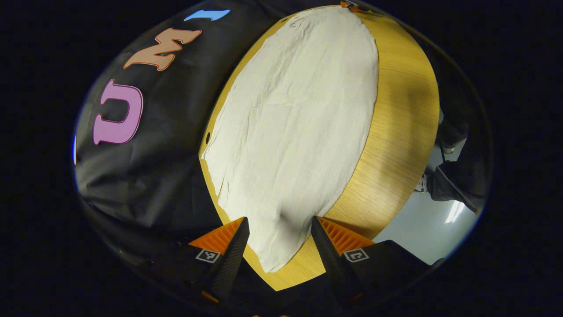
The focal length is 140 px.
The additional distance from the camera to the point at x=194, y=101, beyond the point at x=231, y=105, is 12.1cm.
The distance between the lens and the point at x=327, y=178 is 12.9cm.
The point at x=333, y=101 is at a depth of 13.0cm.
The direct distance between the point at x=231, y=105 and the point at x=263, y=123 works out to 23.5cm.
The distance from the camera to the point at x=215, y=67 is 46.7cm.
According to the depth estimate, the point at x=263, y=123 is 21.5cm from the camera.
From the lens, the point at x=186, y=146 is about 55.2cm away.
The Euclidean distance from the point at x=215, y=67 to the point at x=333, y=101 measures 65.6cm.
